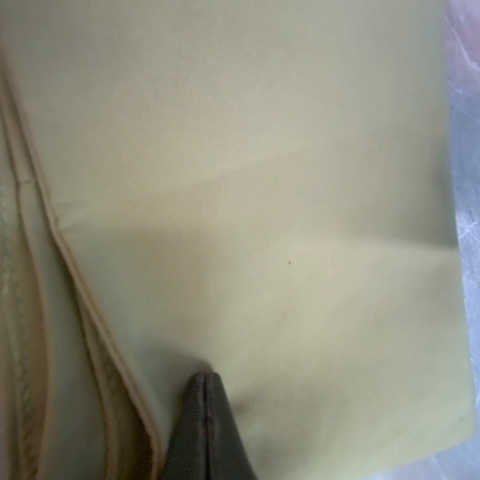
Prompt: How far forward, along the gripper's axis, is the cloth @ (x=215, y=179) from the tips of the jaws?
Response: 1.2 in

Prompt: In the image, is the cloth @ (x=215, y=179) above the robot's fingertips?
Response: yes

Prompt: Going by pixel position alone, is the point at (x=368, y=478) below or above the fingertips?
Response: below

